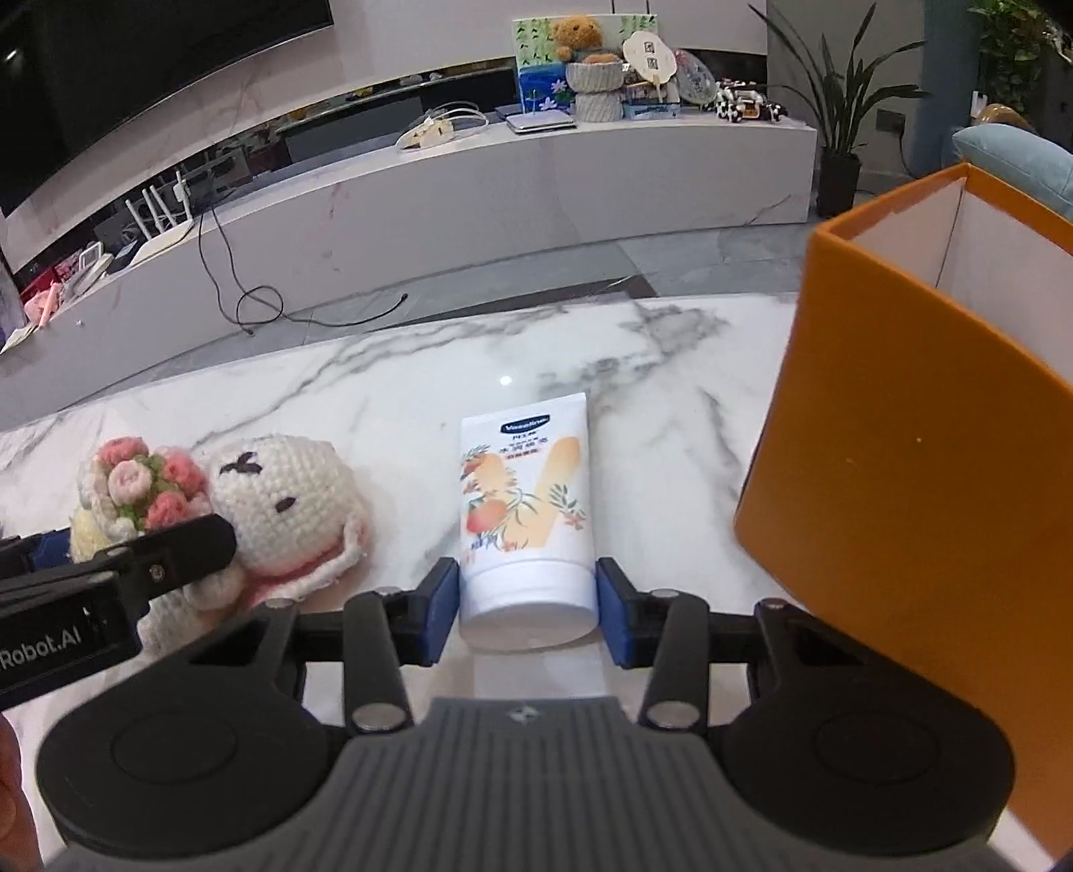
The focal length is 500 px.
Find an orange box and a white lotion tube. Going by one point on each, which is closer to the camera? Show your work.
Orange box: at (907, 498), depth ≈ 9.3 cm
White lotion tube: at (527, 525), depth ≈ 13.5 cm
Comparison: 9.3 < 13.5
Closer: orange box
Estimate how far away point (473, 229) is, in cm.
110.0
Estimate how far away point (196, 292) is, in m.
1.032
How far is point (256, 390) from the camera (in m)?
0.272
